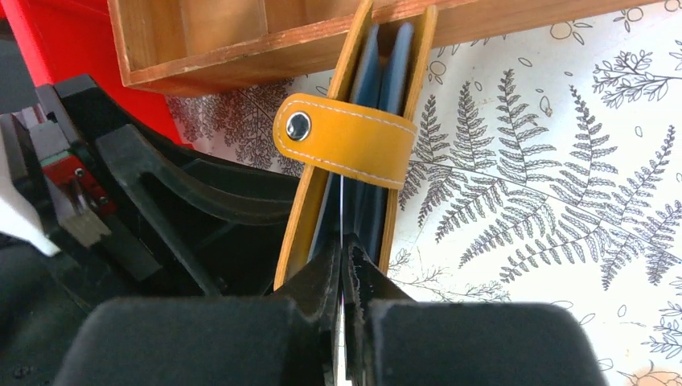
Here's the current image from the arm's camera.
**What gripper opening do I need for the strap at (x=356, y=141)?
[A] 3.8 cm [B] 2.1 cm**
B

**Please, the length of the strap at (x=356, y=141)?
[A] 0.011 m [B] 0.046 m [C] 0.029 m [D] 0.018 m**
B

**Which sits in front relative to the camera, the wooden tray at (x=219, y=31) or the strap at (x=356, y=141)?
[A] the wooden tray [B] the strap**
B

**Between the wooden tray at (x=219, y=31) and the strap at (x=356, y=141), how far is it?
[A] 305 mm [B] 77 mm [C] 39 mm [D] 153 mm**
D

